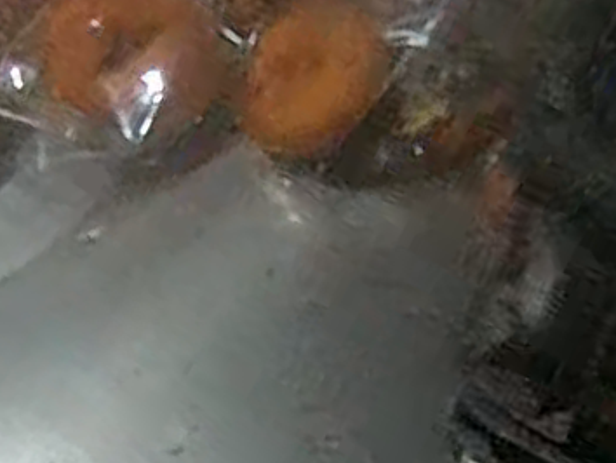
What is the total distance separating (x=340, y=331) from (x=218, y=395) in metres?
0.077

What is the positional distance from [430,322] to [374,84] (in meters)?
0.164

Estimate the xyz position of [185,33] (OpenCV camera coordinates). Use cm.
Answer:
(-7.9, -12.6, 72.2)

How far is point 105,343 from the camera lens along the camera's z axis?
2.078ft

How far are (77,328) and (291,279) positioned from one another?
0.422 ft

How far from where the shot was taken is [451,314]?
0.612 meters

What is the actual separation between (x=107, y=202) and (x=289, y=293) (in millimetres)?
147

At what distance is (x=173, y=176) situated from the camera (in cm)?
73.5

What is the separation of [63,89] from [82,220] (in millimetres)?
83

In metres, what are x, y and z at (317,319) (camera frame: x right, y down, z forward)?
(0.005, 0.050, 0.638)

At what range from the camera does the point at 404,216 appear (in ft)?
2.203

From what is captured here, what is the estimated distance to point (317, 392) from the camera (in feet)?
1.987

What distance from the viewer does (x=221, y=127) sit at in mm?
742

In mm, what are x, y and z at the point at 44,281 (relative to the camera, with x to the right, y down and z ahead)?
(-160, 30, 671)

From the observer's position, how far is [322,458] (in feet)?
1.909

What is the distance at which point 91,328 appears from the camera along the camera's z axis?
643mm

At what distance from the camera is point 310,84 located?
2.358 ft

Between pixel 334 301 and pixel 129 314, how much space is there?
0.120m
